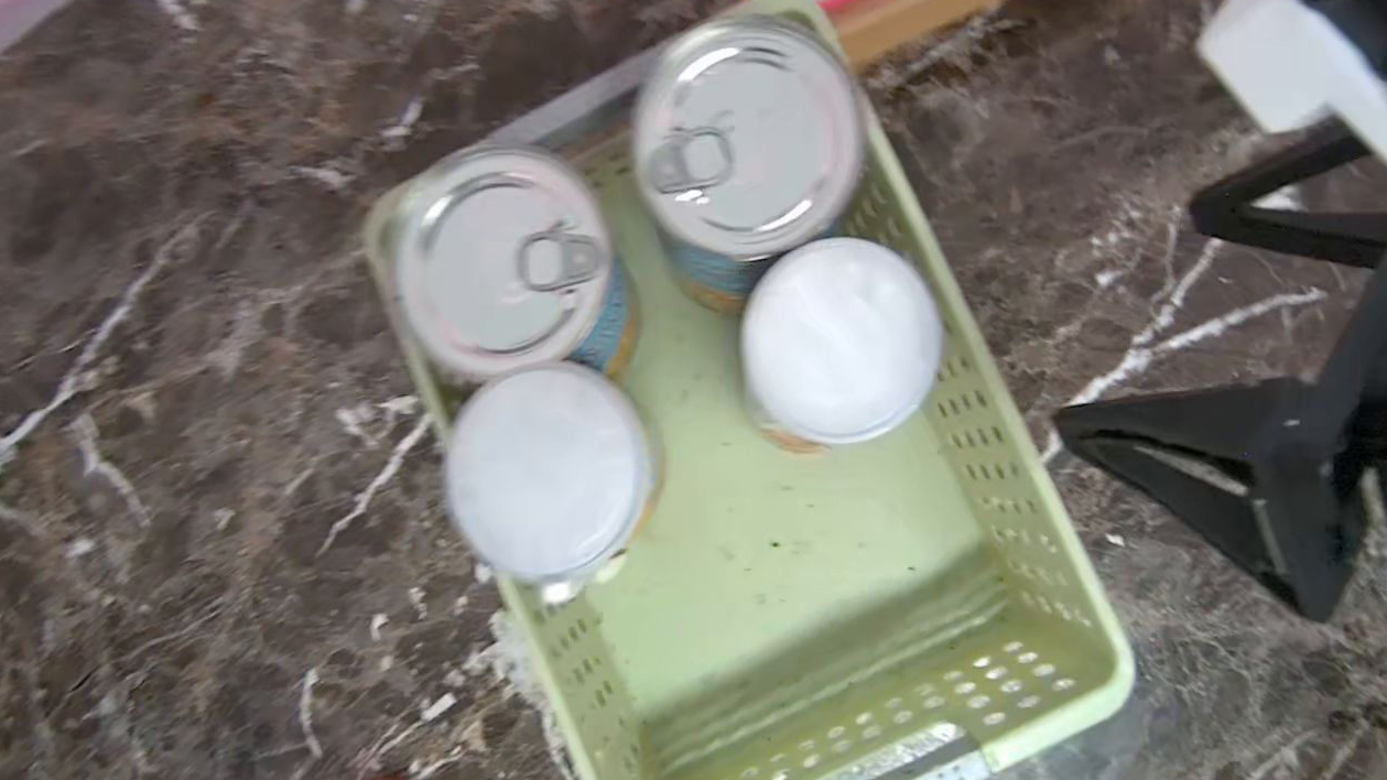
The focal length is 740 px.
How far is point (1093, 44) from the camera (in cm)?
37.0
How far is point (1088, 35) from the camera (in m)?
0.370
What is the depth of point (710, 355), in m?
0.377
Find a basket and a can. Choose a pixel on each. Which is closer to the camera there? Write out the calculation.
Basket: at (848, 635), depth ≈ 36.3 cm
Can: at (745, 111), depth ≈ 26.8 cm
Compare the depths: 26.8 < 36.3
Answer: can
